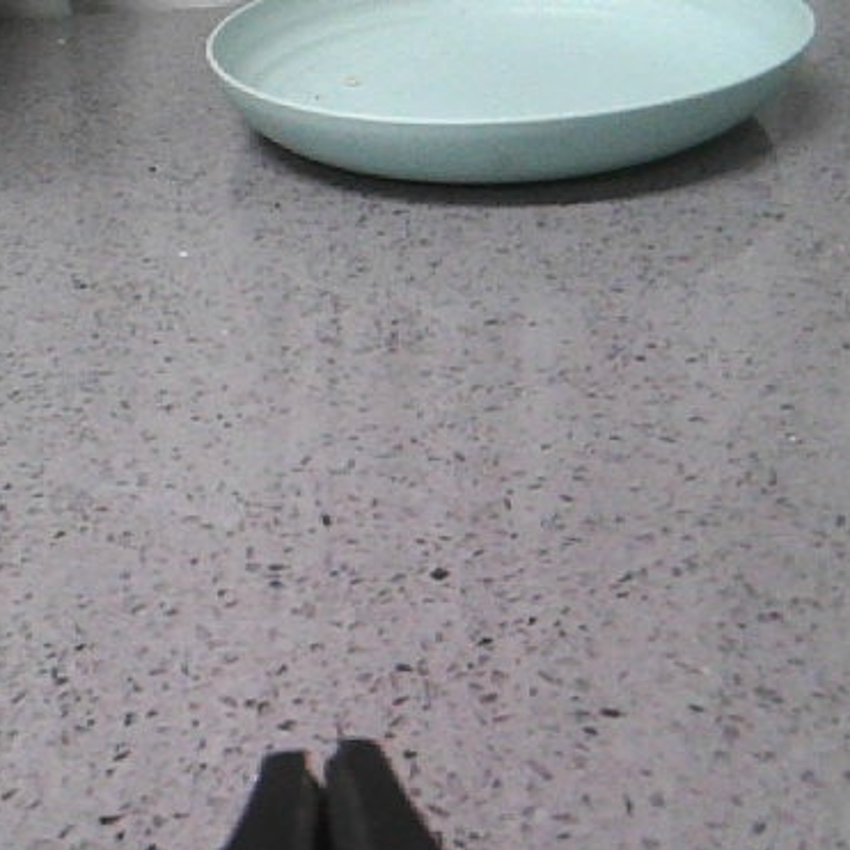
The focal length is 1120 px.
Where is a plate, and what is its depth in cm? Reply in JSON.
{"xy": [402, 90], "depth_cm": 41.3}
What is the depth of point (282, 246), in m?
0.32
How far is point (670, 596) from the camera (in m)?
0.20
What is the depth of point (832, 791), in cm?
16.3
